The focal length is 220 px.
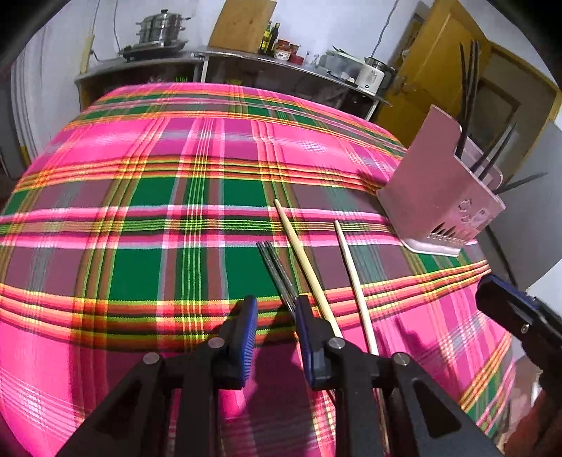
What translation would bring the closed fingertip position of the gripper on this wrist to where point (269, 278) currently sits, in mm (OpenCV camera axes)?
(-6, -13, 12)

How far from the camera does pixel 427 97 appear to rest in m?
1.026

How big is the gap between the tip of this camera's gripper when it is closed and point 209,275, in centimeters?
4.6

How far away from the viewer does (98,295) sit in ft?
0.322

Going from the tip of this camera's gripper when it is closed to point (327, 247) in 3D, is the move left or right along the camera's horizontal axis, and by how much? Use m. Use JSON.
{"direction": "right", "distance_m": 0.040}

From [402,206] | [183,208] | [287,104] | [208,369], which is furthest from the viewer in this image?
[287,104]

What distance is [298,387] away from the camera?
10.6cm

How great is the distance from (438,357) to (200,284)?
0.211 metres

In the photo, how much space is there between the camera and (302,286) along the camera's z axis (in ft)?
0.480

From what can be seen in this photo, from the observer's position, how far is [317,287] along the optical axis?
14.4cm

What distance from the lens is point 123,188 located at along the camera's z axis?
0.481ft

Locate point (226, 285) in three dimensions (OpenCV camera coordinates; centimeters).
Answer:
(-3.3, 2.5, 13.1)

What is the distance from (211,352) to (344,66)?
157.7 centimetres

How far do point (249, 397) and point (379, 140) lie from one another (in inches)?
20.36

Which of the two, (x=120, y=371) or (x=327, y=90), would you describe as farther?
(x=327, y=90)

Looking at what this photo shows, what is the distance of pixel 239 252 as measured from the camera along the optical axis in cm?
14.7

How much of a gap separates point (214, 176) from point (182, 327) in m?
0.132

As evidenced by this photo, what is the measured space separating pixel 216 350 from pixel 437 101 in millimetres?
1975

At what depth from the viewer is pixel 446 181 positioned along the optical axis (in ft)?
0.497

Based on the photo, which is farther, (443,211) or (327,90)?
(327,90)

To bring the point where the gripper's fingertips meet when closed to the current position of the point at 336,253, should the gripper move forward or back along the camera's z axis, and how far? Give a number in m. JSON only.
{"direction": "forward", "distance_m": 0.041}

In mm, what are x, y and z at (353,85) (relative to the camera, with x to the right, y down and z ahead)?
(418, -902, 914)

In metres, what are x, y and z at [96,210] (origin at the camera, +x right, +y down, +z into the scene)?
(-0.149, -0.029, 0.127)

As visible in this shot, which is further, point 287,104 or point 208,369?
point 287,104

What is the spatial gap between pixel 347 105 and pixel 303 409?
5.727 ft

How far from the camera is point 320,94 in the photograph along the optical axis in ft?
4.052

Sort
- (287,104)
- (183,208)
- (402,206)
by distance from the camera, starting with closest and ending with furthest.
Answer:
1. (183,208)
2. (402,206)
3. (287,104)
